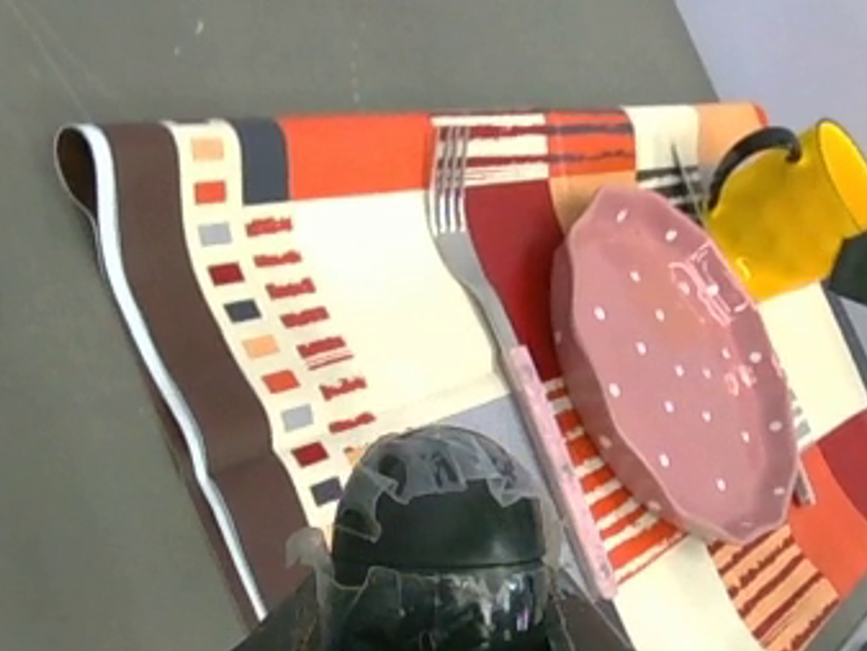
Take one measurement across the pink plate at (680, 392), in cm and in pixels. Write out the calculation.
Actual span ≈ 18.9 cm
Opposite edges: (589, 205), (755, 537)
Span in the image = √((755 - 589)² + (537 - 205)²) = 371 px
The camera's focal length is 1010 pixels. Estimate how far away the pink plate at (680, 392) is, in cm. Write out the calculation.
Distance from the camera = focal length · actual span / span in the image = 1010 · 18.9 / 371 = 51.5 cm
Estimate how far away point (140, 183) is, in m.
0.317
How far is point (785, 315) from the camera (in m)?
0.669
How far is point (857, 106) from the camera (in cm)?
72.7
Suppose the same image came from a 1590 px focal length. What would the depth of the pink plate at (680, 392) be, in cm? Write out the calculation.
Distance from the camera = focal length · actual span / span in the image = 1590 · 18.9 / 371 = 81.0 cm
